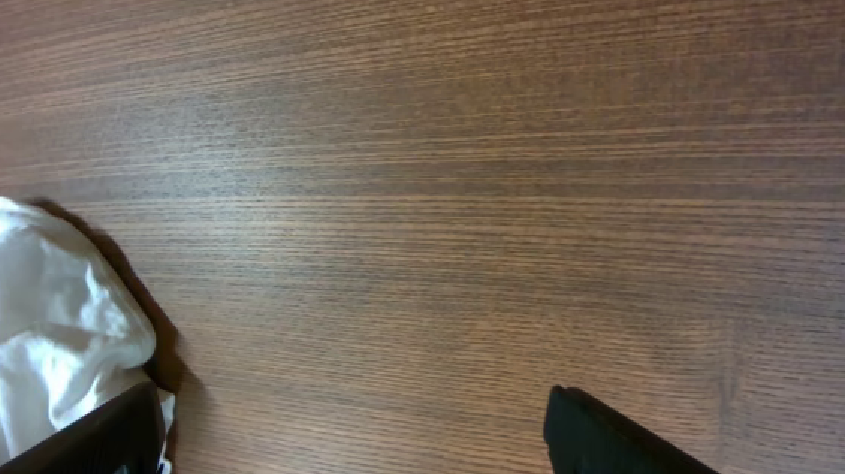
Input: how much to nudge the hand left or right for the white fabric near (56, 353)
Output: 0.159 meters to the left.
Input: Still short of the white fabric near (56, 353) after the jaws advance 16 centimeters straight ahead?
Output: No.
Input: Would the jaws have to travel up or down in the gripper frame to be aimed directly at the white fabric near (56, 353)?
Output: Down.
